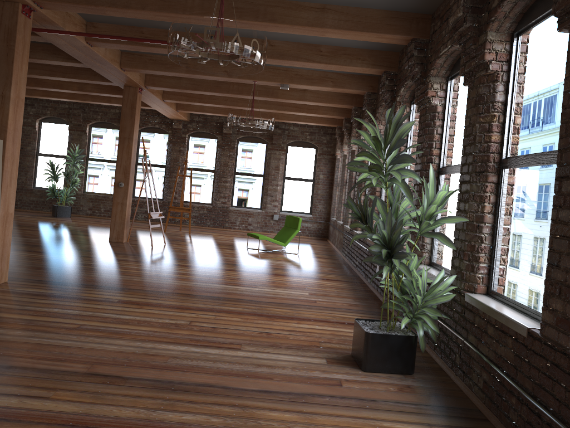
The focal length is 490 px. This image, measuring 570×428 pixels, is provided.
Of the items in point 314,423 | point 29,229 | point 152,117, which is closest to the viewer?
point 314,423

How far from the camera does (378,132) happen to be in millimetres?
3830

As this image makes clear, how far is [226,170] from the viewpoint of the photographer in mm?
14572

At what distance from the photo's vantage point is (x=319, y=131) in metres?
14.6

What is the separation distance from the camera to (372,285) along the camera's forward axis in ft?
24.1

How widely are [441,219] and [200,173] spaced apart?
1165 centimetres

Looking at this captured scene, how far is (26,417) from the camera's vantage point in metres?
2.63

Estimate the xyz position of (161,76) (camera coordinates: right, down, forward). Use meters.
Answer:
(-2.44, -2.27, 9.73)

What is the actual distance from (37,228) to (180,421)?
9.27 metres

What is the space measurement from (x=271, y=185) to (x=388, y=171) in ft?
35.4

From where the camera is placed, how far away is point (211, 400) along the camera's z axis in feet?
10.0

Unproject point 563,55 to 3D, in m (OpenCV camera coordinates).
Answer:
(1.75, -0.85, 3.10)

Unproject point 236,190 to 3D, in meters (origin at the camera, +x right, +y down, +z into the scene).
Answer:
(-1.44, -0.01, 14.74)

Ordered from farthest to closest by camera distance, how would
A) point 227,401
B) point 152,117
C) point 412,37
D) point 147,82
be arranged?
point 152,117 > point 147,82 > point 412,37 > point 227,401

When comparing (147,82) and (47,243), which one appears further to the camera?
(147,82)

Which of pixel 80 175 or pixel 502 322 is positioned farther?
pixel 80 175

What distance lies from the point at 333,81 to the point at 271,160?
256 inches

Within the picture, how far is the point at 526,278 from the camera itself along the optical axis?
3243 millimetres

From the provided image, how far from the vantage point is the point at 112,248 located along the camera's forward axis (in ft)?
29.3

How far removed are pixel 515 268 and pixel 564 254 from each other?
0.89m

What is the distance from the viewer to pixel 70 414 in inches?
107

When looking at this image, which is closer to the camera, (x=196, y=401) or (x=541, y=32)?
(x=196, y=401)

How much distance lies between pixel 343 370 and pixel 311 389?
1.63 ft
